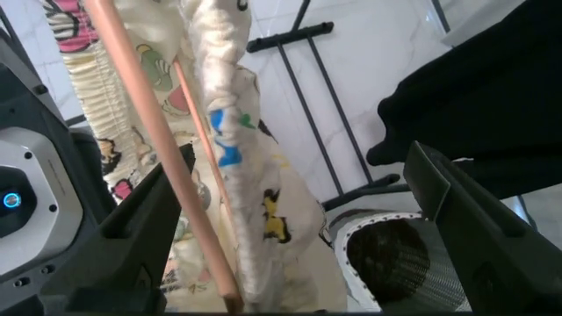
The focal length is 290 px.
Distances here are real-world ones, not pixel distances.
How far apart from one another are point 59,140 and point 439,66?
2.558ft

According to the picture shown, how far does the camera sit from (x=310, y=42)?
1233mm

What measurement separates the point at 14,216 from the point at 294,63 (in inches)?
42.54

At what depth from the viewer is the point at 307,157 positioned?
3.786 feet

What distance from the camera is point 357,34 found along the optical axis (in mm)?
1296

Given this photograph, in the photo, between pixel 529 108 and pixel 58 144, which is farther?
pixel 529 108

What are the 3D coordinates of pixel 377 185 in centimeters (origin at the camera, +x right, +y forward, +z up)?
(40.5, 117.2, -11.1)

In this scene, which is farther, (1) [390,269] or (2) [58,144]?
(1) [390,269]

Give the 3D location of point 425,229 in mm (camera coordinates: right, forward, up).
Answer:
(496, 955, -240)

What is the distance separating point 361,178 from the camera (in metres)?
1.186

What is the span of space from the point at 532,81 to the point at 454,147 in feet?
0.465

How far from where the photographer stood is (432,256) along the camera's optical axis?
999 mm

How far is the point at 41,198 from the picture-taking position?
0.291 metres

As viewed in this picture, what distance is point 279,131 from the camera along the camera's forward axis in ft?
3.760

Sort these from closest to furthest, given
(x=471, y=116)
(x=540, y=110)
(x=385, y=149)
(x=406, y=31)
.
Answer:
(x=540, y=110) → (x=471, y=116) → (x=385, y=149) → (x=406, y=31)

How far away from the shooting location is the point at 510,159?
38.1cm

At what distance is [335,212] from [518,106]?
78.4cm

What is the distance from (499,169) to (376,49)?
1.061 m

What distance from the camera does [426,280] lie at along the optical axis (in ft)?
3.252

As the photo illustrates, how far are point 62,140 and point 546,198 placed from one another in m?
1.668

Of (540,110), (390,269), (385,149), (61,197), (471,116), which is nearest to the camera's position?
(61,197)

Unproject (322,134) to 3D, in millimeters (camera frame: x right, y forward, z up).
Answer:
(180, 1182, 100)

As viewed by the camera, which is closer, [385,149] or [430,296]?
[385,149]
